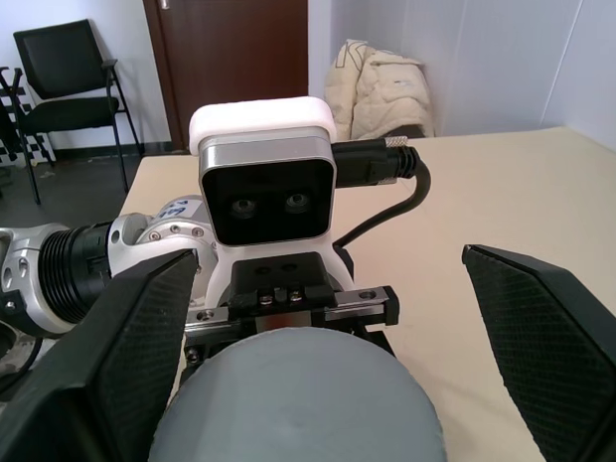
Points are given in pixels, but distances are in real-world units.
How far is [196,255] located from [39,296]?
16.0cm

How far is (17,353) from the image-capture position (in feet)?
0.803

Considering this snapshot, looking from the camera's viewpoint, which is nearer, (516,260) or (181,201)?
(516,260)

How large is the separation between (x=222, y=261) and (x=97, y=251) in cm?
10.2

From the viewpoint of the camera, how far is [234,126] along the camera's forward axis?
0.117 m

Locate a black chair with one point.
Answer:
(75, 85)

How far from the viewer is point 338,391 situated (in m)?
0.073

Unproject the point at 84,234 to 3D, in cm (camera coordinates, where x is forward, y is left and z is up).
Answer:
(22.3, 12.8, -0.2)

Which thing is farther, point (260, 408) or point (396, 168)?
point (396, 168)

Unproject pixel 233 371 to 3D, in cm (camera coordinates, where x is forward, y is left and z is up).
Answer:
(7.8, 1.5, -2.8)

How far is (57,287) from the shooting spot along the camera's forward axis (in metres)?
0.211

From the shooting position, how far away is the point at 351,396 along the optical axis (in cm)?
7.2

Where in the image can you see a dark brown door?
(228, 50)

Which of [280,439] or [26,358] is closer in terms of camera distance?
[280,439]

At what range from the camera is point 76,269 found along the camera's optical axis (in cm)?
21.2

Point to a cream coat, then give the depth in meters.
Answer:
[377,89], 1.161 meters

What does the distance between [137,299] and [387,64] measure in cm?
125.7

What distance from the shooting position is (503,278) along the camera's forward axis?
0.085 m

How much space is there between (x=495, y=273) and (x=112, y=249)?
0.191m

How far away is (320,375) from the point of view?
0.076m
